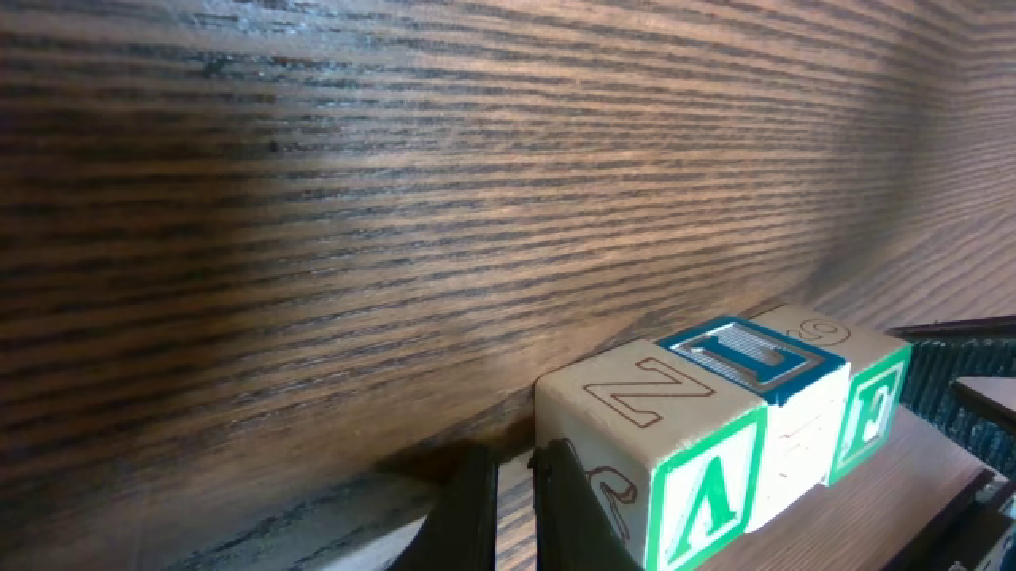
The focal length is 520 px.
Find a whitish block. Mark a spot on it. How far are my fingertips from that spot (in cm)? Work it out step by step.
Where the fingertips would meet: at (505, 469), depth ≈ 9.5 cm
Whitish block: at (661, 422), depth ≈ 8.5 cm
Ahead = object depth − fingertip depth = 8.5 − 9.5 = -1.0 cm
Right of the fingertips ≈ 2.6 cm
Down from the fingertips ≈ -1.1 cm
Distance = √(ahead² + right² + down²) = √((-1.0)² + 2.6² + (-1.1)²) = 3.0 cm
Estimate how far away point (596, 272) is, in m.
0.100
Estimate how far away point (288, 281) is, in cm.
6.9
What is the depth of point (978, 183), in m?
0.202
